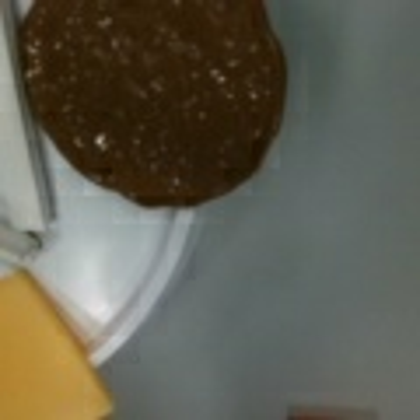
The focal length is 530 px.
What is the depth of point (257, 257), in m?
0.28
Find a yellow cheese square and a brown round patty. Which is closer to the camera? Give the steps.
Yellow cheese square: at (47, 372), depth ≈ 19.4 cm
Brown round patty: at (155, 103), depth ≈ 14.3 cm
Comparison: 14.3 < 19.4
Closer: brown round patty
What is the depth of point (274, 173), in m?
0.26
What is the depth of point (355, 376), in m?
0.31
